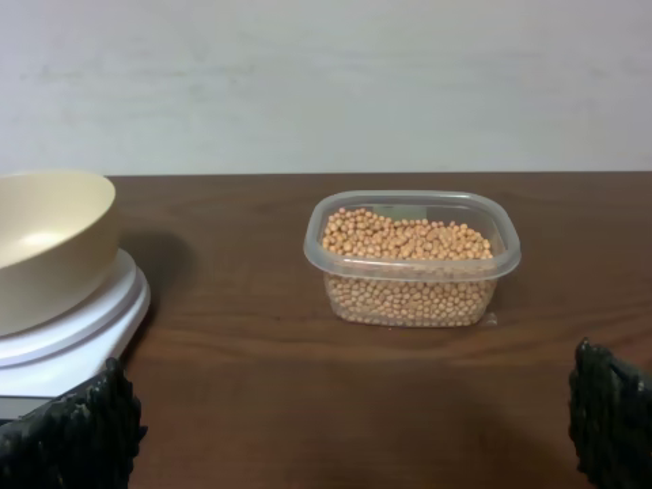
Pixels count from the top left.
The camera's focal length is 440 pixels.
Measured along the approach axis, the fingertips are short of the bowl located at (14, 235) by 27.5 cm.
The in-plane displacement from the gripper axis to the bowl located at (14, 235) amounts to 28.7 cm left and 8.1 cm down.
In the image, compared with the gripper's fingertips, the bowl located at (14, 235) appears higher.
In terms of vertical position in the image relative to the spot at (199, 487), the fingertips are further up.
